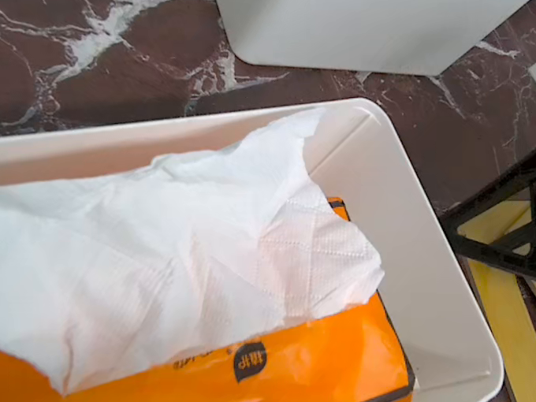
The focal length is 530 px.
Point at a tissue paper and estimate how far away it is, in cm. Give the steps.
Location: (130, 271)
Edges: (130, 171), (186, 356)
Size in the image = √((186 - 130)² + (356 - 171)²) = 193 px
Physical size ≈ 5.6 cm
Distance from the camera = focal length · physical size / size in the image = 530 · 5.6 / 193 = 15.4 cm
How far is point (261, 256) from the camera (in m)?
0.196
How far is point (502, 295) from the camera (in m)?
0.379
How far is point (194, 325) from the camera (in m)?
0.166
